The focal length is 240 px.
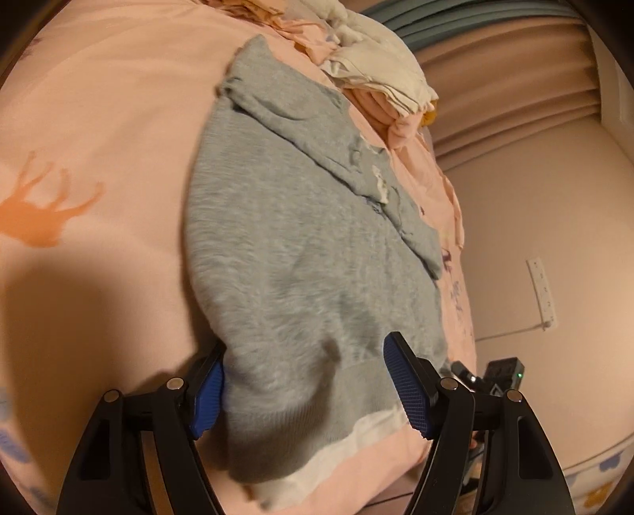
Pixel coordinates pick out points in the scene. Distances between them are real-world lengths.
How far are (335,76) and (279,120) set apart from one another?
13.08 inches

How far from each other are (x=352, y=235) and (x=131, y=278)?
181 millimetres

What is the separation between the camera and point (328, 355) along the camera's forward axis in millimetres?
139

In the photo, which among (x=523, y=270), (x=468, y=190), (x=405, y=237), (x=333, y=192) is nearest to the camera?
(x=333, y=192)

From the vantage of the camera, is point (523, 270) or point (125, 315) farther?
point (523, 270)

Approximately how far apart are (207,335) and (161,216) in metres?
0.061

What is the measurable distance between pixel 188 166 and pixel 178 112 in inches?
1.93

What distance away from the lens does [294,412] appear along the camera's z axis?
10.6 centimetres

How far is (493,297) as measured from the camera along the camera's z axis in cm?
110.1

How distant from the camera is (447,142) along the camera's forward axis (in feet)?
4.454

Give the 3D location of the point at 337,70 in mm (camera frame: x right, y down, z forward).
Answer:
(44, -420, 380)

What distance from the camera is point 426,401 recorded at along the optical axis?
6.6 centimetres

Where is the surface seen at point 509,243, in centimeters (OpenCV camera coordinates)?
(115.7, -17.1, 111.3)

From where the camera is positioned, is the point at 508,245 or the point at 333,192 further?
the point at 508,245

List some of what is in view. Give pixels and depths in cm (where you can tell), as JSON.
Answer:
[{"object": "pink bedspread", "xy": [99, 99]}, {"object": "grey knit sweater", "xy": [300, 246], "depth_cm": 15.8}]

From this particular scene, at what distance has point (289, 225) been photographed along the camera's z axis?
0.157 m

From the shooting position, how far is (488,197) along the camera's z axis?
4.207ft

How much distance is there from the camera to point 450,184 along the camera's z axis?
830 mm
